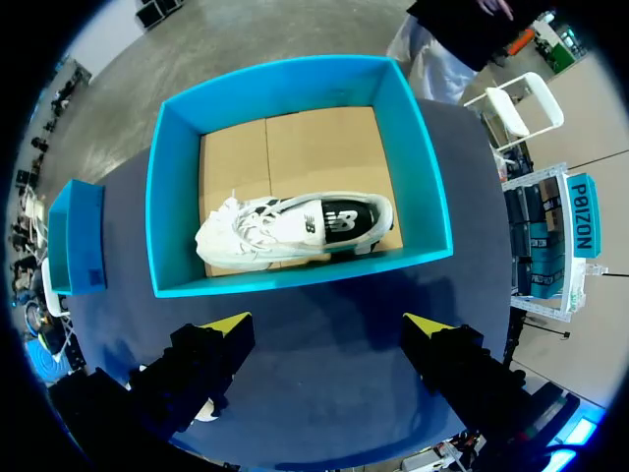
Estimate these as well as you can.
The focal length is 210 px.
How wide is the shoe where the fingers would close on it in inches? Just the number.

2.9

